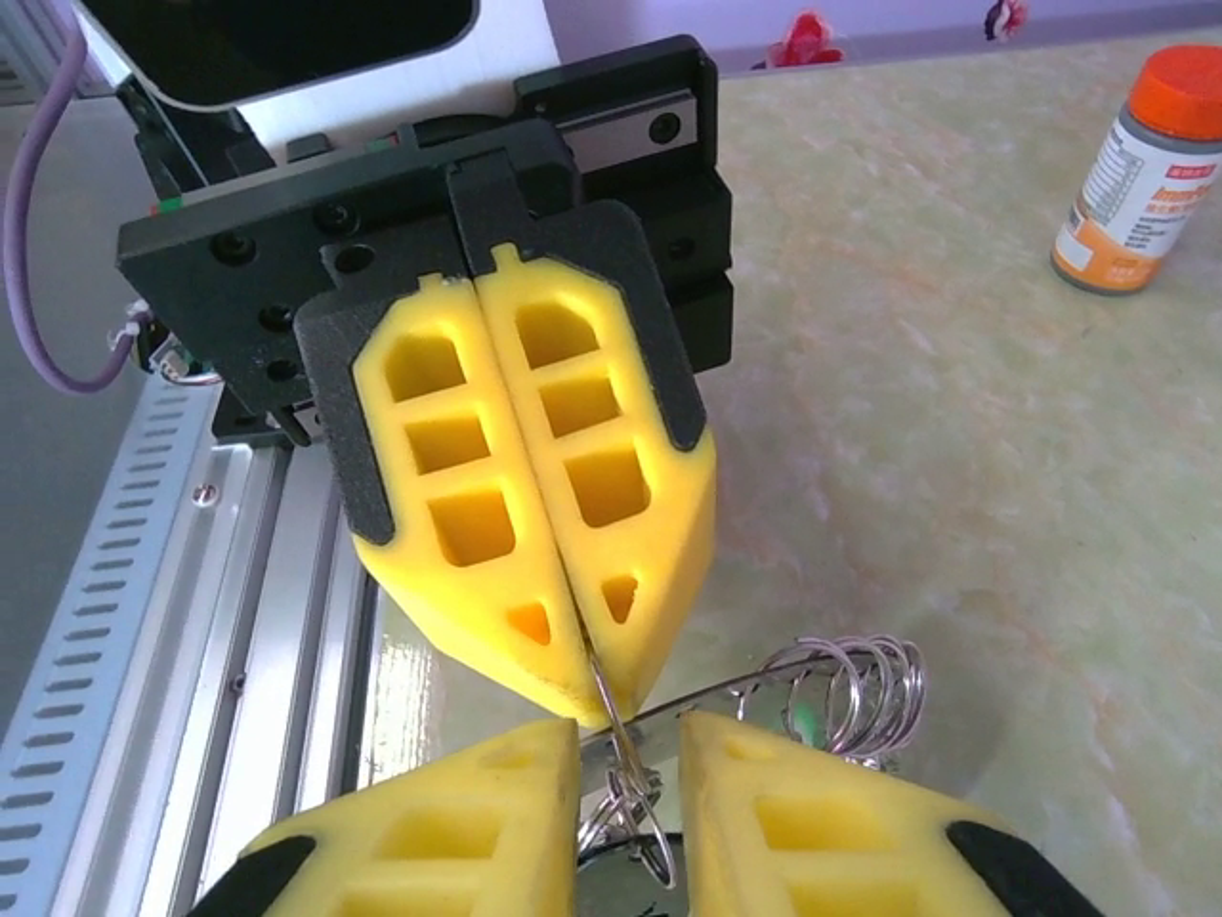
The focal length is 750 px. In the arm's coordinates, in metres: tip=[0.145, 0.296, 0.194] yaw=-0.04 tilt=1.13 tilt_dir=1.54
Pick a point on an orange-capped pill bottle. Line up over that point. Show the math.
Orange-capped pill bottle: pixel (1156, 170)
Going straight down, the gripper lands: below the image
Gap right in the image ≈ 0.249 m
Gap up in the image ≈ 0.291 m
Image right, in the arm's axes = (cos(yaw), sin(yaw)) = (cos(-0.04), sin(-0.04)) = (0.999, -0.040)
Image up, in the arm's axes = (-sin(yaw), cos(yaw)) = (0.040, 0.999)
Move = gap right × image right + gap up × image up = 0.249 × (0.999, -0.040) + 0.291 × (0.040, 0.999) = (0.260, 0.281) m
Target = tip + move = (0.145, 0.296) + (0.260, 0.281) = (0.405, 0.577) m
Distance to move = √(0.260² + 0.281²) = 0.383 m
Lined up before moving (within 0.02 m)? 0.383 ≥ 0.02, so no
